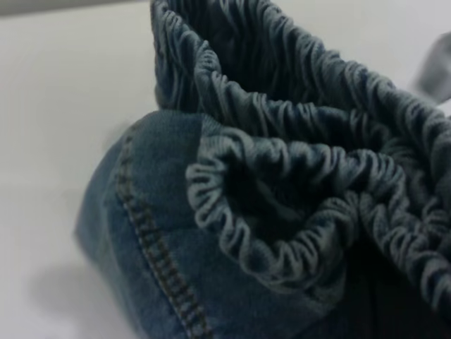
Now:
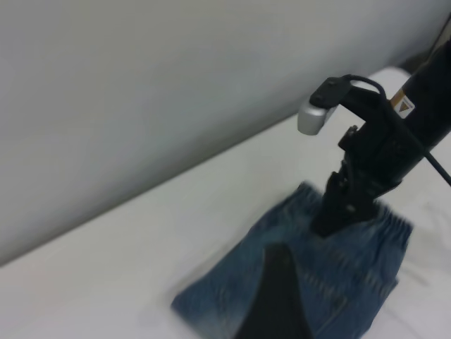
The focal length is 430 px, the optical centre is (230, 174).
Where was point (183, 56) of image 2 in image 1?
out of view
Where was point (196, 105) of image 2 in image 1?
out of view
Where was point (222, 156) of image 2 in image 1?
out of view
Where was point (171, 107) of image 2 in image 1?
out of view
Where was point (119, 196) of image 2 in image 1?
out of view
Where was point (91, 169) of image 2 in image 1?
out of view
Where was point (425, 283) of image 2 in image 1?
out of view
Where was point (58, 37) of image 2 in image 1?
out of view
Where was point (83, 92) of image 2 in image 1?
out of view
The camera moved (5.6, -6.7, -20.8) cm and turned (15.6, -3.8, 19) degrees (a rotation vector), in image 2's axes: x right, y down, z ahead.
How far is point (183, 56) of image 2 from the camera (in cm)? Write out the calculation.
In image 1: out of view, so can't triangulate
Depth by eye: about 53.3 cm
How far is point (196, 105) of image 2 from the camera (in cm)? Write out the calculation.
In image 1: out of view, so can't triangulate
Depth by eye: about 62.2 cm
